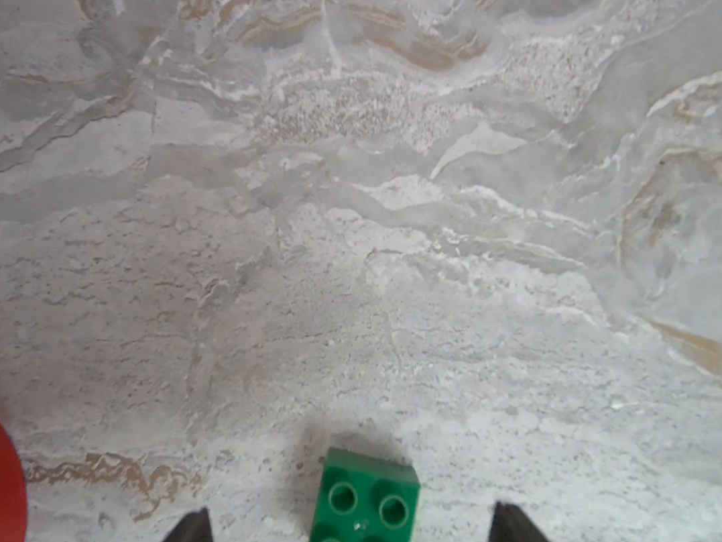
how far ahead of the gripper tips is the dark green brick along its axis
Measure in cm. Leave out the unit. 3.3
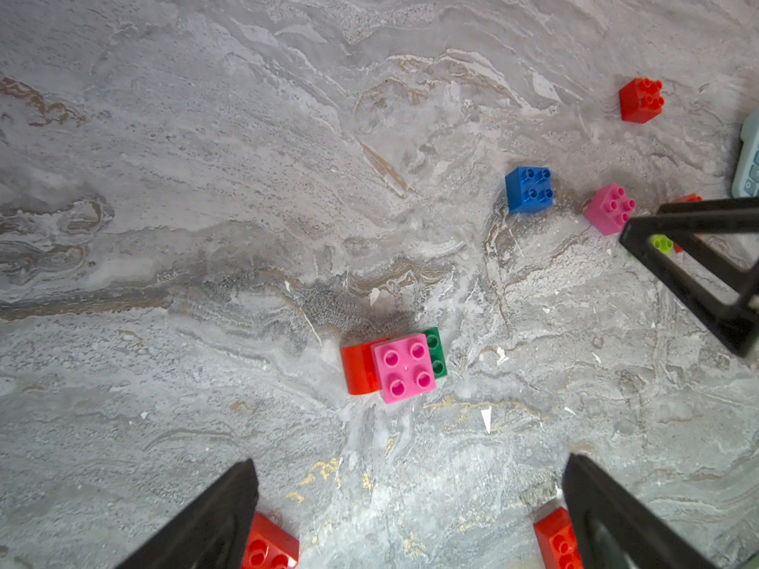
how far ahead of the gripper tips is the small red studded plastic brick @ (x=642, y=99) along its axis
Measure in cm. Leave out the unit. 29.7
